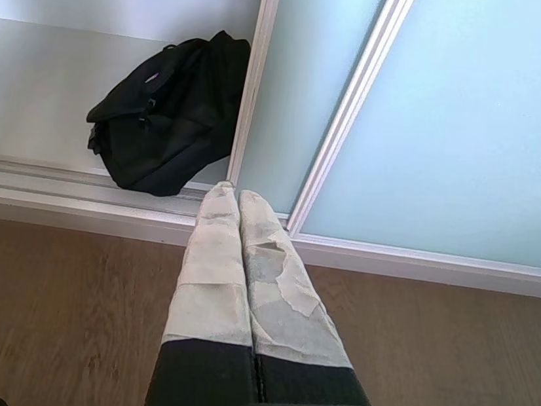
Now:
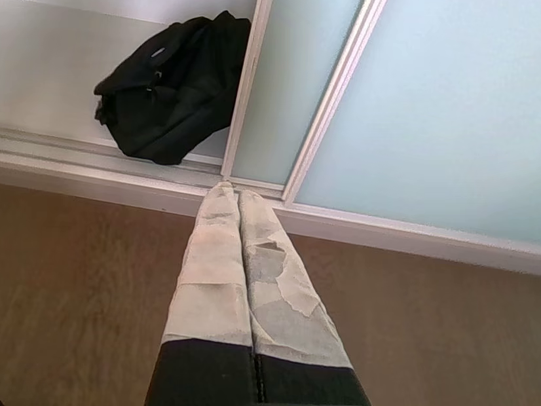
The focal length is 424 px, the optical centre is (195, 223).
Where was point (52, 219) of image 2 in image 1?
[46, 254]
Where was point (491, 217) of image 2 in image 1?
[511, 244]
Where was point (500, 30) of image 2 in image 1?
[524, 57]
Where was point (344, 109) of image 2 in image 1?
[352, 140]
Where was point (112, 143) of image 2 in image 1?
[107, 174]
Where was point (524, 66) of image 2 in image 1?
out of view
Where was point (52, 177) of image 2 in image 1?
[44, 210]
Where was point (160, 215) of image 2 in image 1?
[159, 246]
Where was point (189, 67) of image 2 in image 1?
[185, 95]
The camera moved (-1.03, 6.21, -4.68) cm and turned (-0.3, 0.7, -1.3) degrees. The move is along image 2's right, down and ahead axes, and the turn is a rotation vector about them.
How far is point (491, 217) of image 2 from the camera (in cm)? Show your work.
Match in image 1: (511, 244)
Lens distortion: small
Without the rotation = (511, 244) rotated by (0.3, -0.7, 1.3) degrees = (502, 249)
Parallax in y = 249 − 217 = 32 px
Pixels from centre = 249 − 223 = 26 px
Depth = (focal length × move down − pixels from centre × move ahead) ÷ parallax = (424 × 6.21 − 26 × (-4.68)) ÷ 32 = (2633.04 − (-121.68)) ÷ 32 = 2754.72 ÷ 32 = 86.1 cm
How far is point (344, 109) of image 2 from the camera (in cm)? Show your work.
Match in image 1: (352, 140)
Lens distortion: small
Without the rotation = (352, 140) rotated by (0.3, -0.7, 1.3) degrees = (348, 142)
Parallax in y = 142 − 109 = 33 px
Pixels from centre = 142 − 223 = -81 px
Depth = (focal length × move down − pixels from centre × move ahead) ÷ parallax = (424 × 6.21 − (-81) × (-4.68)) ÷ 33 = (2633.04 − 379.08) ÷ 33 = 2253.96 ÷ 33 = 68.3 cm
